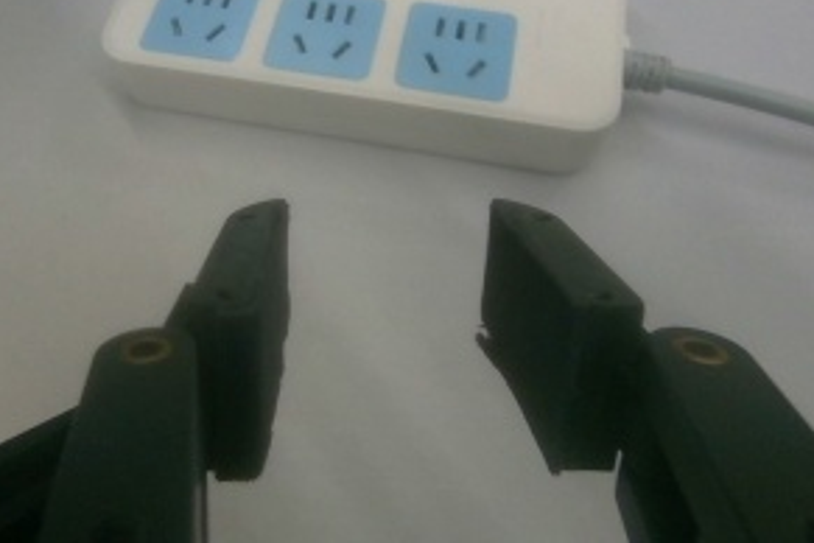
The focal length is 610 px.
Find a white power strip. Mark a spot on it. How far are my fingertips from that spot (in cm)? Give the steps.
Where the fingertips would meet: at (382, 242), depth ≈ 11.2 cm
White power strip: at (420, 43), depth ≈ 19.3 cm
Ahead = object depth - fingertip depth = 19.3 - 11.2 = 8.1 cm
Right of the fingertips ≈ 1.9 cm
Down from the fingertips ≈ -5.8 cm
Distance = √(ahead² + right² + down²) = √(8.1² + 1.9² + (-5.8)²) = 10.1 cm
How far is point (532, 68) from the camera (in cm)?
18.7
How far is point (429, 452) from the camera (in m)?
0.17
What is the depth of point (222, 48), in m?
0.20
